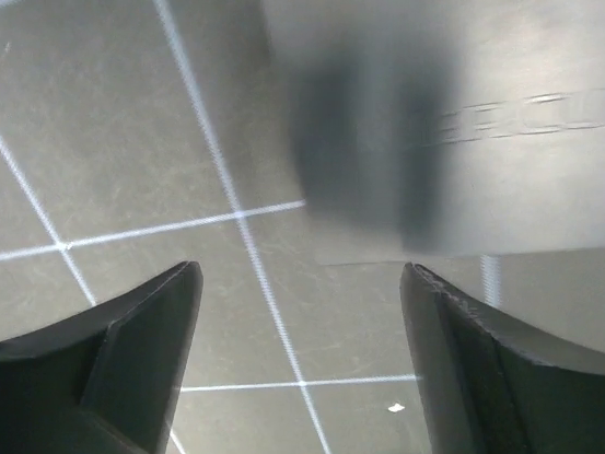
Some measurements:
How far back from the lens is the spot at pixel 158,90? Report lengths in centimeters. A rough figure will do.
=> roughly 17 centimeters
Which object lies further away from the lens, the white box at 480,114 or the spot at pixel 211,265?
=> the spot at pixel 211,265
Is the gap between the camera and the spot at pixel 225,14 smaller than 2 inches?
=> no
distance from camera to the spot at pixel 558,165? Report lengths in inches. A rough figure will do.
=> roughly 5 inches
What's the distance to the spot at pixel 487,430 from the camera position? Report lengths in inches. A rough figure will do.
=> roughly 3 inches
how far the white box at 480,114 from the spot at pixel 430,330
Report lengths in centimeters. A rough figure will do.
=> roughly 7 centimeters
